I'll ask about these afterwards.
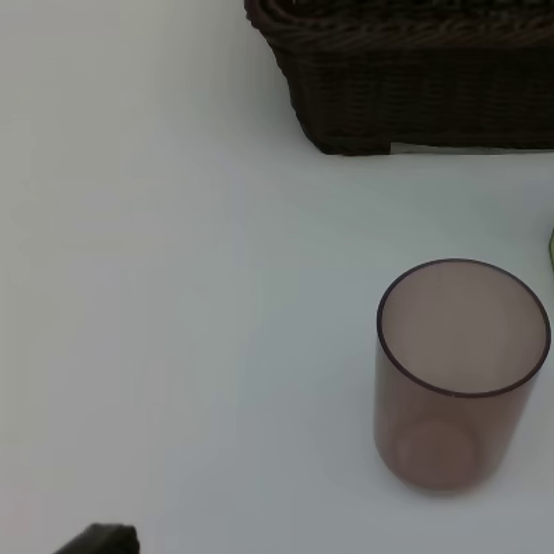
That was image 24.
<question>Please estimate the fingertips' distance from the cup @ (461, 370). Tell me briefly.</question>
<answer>Roughly 28.0 centimetres.</answer>
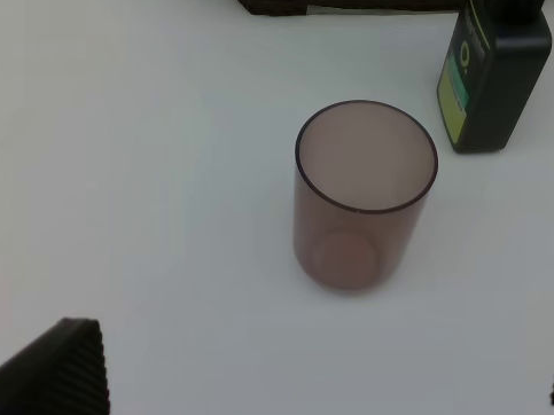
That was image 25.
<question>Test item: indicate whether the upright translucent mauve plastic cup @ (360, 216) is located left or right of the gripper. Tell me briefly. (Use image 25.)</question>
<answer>Right, judging by the image.</answer>
